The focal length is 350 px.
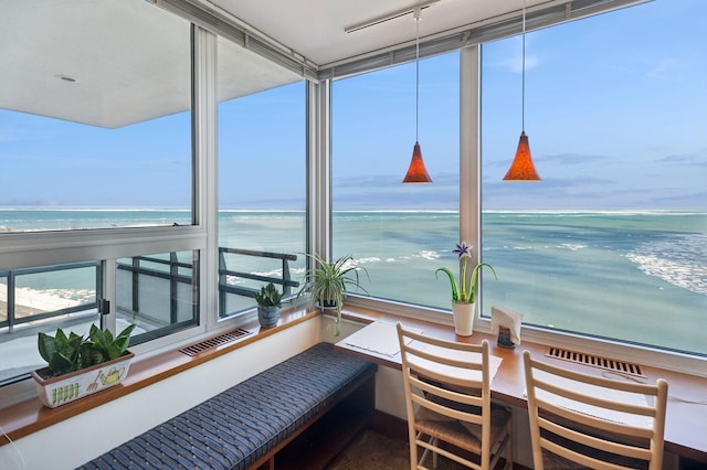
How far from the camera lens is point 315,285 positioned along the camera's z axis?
2.72 meters

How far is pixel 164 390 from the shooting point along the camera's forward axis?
5.65ft

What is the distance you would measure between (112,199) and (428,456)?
7.62 feet

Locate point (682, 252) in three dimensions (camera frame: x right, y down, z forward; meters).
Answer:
(1.77, 0.09, 1.86)

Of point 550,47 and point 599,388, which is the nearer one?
point 599,388

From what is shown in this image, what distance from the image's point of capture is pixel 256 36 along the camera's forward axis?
2.35m

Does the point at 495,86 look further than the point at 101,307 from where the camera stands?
Yes

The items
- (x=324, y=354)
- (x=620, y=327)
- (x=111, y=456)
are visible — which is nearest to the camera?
(x=111, y=456)

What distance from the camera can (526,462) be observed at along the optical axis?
1.94m

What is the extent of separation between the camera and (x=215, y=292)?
7.30ft

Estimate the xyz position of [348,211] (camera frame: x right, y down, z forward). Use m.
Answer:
(-0.04, -0.21, 3.00)

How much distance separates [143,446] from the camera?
151 centimetres

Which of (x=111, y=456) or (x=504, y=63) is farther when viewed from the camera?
(x=504, y=63)

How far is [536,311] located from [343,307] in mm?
1415

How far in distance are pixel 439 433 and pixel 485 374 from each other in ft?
1.54

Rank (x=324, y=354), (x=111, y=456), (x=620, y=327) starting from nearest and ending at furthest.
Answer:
1. (x=111, y=456)
2. (x=620, y=327)
3. (x=324, y=354)

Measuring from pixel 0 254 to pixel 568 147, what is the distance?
2.87 metres

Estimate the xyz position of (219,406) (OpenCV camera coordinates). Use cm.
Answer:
(-71, 91, 182)

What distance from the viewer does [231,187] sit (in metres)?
2.36

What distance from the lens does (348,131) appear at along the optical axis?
2977 millimetres

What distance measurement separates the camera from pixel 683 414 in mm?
1361

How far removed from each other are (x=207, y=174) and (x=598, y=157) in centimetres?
235

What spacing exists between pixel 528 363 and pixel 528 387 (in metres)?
0.11
